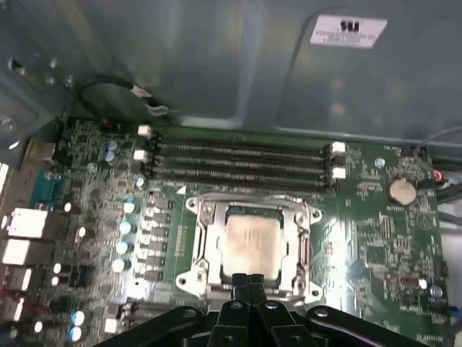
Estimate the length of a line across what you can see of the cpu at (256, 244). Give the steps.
Actual size ≈ 4.6 cm
Endpoints: (222, 241), (286, 248)
Size in the image = sqrt((286 - 222)^2 + (248 - 241)^2) = 64 px
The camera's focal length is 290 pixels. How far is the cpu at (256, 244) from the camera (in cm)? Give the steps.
Depth = focal length * actual size / size in the image = 290 * 4.6 / 64 = 20.8 cm
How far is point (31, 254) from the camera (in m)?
0.183
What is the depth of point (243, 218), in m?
0.208
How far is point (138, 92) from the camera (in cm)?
19.5
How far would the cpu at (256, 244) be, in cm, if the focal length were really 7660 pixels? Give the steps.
Depth = focal length * actual size / size in the image = 7660 * 4.6 / 64 = 550.6 cm
